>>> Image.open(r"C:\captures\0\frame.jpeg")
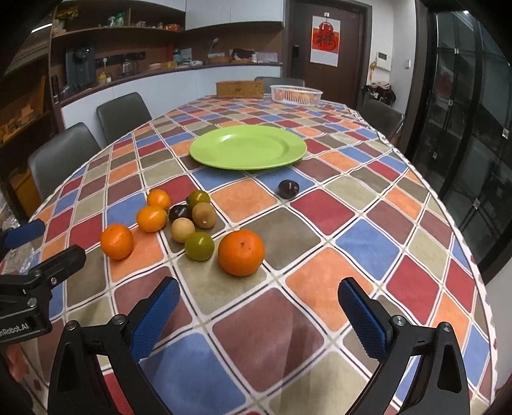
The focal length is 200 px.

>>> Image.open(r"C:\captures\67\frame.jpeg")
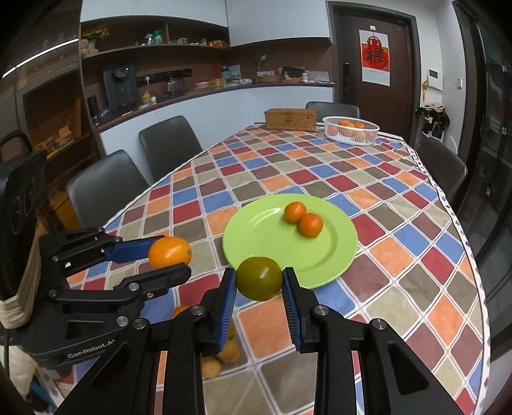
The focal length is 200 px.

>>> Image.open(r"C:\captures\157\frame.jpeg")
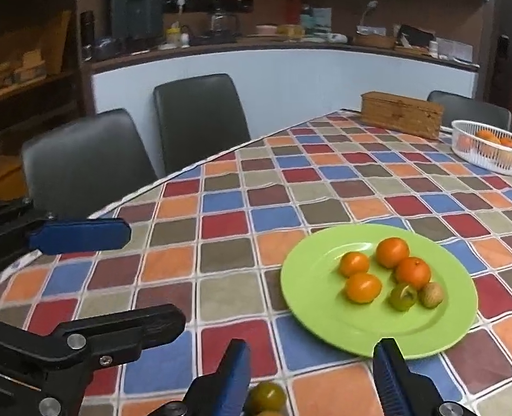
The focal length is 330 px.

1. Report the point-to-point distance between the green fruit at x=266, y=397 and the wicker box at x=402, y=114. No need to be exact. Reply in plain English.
The straight-line distance between the green fruit at x=266, y=397 and the wicker box at x=402, y=114 is 93 cm.
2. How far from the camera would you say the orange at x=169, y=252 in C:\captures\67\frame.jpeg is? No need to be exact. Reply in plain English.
The distance between the lens and the orange at x=169, y=252 in C:\captures\67\frame.jpeg is 14 cm.
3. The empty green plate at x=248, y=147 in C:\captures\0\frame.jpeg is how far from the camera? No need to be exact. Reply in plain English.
Looking through the camera, the empty green plate at x=248, y=147 in C:\captures\0\frame.jpeg is about 37 cm away.
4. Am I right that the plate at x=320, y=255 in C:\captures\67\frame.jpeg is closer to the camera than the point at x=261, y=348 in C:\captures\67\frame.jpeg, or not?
no
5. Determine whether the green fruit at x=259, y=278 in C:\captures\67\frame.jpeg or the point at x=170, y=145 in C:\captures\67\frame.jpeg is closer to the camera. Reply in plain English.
Out of the green fruit at x=259, y=278 in C:\captures\67\frame.jpeg and the point at x=170, y=145 in C:\captures\67\frame.jpeg, closest to the camera is the green fruit at x=259, y=278 in C:\captures\67\frame.jpeg.
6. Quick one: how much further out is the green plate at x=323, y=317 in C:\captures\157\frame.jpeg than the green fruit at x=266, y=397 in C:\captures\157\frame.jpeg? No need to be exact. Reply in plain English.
Depth-wise, the green plate at x=323, y=317 in C:\captures\157\frame.jpeg exceeds the green fruit at x=266, y=397 in C:\captures\157\frame.jpeg by 8 cm.
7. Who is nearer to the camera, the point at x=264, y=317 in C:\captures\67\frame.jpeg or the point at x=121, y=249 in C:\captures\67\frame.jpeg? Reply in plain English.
Of the point at x=264, y=317 in C:\captures\67\frame.jpeg and the point at x=121, y=249 in C:\captures\67\frame.jpeg, the shallower in depth is the point at x=121, y=249 in C:\captures\67\frame.jpeg.
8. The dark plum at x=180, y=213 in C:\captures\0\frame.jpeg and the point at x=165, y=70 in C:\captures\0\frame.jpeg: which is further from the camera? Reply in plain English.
From the camera's viewpoint, the farther of the dark plum at x=180, y=213 in C:\captures\0\frame.jpeg and the point at x=165, y=70 in C:\captures\0\frame.jpeg is the point at x=165, y=70 in C:\captures\0\frame.jpeg.
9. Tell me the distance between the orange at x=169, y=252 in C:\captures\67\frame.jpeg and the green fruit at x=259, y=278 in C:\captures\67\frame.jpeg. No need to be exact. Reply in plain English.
As the crow flies, the orange at x=169, y=252 in C:\captures\67\frame.jpeg to the green fruit at x=259, y=278 in C:\captures\67\frame.jpeg is 8 cm.
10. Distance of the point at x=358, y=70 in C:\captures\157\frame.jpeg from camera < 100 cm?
no
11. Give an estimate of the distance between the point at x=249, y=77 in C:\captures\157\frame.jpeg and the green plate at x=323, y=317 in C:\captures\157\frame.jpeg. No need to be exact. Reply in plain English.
The vector from the point at x=249, y=77 in C:\captures\157\frame.jpeg to the green plate at x=323, y=317 in C:\captures\157\frame.jpeg has a length of 137 cm.
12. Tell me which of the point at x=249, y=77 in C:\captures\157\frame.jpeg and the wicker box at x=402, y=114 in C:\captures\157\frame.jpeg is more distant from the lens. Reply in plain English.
Of the point at x=249, y=77 in C:\captures\157\frame.jpeg and the wicker box at x=402, y=114 in C:\captures\157\frame.jpeg, the more distant from the viewpoint is the point at x=249, y=77 in C:\captures\157\frame.jpeg.
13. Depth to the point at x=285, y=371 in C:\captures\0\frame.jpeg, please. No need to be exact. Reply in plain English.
The camera is separated from the point at x=285, y=371 in C:\captures\0\frame.jpeg by 11 cm.
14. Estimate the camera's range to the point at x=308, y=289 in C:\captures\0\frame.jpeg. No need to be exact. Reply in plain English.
The picture puts the point at x=308, y=289 in C:\captures\0\frame.jpeg at a depth of 17 cm.
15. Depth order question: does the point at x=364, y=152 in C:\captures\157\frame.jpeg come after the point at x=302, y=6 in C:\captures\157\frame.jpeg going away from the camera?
no
